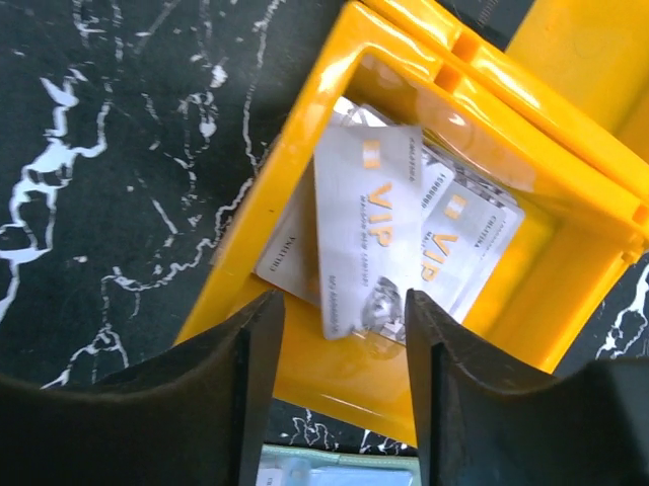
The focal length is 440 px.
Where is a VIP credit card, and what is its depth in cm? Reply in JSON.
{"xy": [368, 156], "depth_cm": 18.8}
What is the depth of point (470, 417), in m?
0.063
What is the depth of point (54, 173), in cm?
18.3
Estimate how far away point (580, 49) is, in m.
0.212
